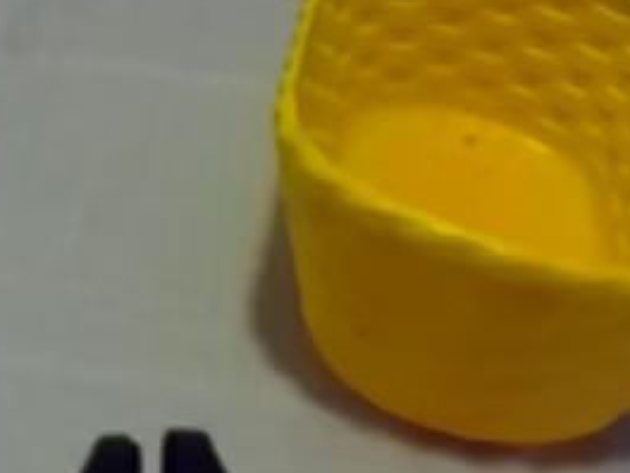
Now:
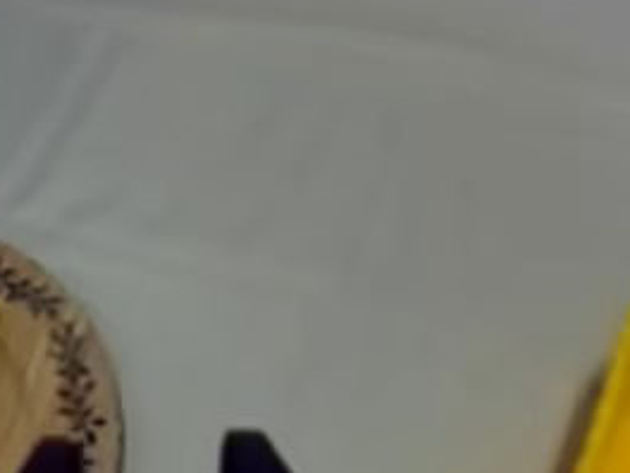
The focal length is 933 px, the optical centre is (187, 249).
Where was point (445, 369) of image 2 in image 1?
[128, 102]
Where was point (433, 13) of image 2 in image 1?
out of view
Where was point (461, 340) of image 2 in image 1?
[145, 78]
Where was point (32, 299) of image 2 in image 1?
out of view
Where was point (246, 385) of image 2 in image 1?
out of view
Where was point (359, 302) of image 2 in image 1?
[20, 57]
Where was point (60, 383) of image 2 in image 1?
out of view
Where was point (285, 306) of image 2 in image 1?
out of view
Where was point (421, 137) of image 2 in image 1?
out of view
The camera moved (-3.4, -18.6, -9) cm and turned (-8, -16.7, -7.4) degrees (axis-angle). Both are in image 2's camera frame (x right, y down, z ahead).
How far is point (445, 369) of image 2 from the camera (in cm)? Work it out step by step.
Match in image 1: (128, 102)
Lens distortion: too large to triangulate
Estimated depth ~ 49.1 cm
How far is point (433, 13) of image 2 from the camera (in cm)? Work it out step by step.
Match in image 1: out of view, so can't triangulate
Estimated depth ~ 60.8 cm
